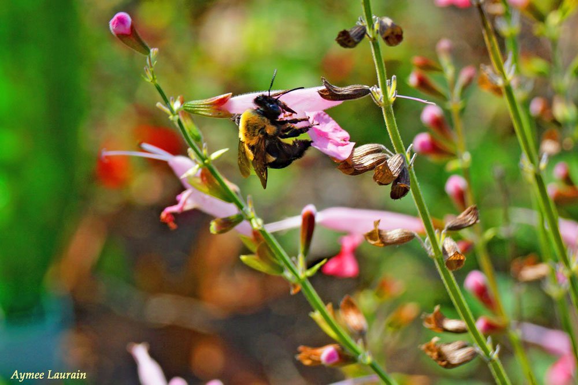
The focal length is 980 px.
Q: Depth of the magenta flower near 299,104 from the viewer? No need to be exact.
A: approximately 16 cm
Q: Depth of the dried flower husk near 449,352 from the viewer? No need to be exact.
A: approximately 15 cm
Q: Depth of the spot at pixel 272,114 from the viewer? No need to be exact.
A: approximately 16 cm
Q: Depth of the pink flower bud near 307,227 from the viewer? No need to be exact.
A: approximately 17 cm
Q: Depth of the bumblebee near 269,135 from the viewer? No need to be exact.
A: approximately 16 cm
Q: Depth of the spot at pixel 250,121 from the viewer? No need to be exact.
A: approximately 16 cm
